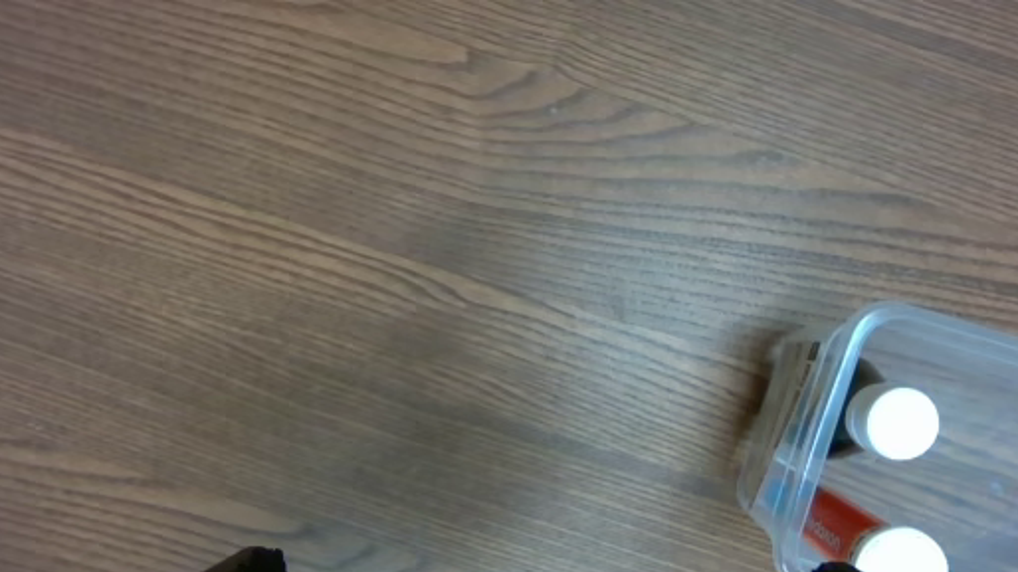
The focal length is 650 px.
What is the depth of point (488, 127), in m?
0.36
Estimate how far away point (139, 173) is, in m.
0.35
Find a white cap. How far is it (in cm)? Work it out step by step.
Pixel: (892, 414)
Endpoints: (847, 416), (938, 428)
Apparent size = √((938 − 847)² + (428 − 416)²) = 92 px
Physical size ≈ 3.5 cm
Depth = focal length × physical size ÷ apparent size = 650 × 3.5 ÷ 92 = 24.7 cm
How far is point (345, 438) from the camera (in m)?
0.36
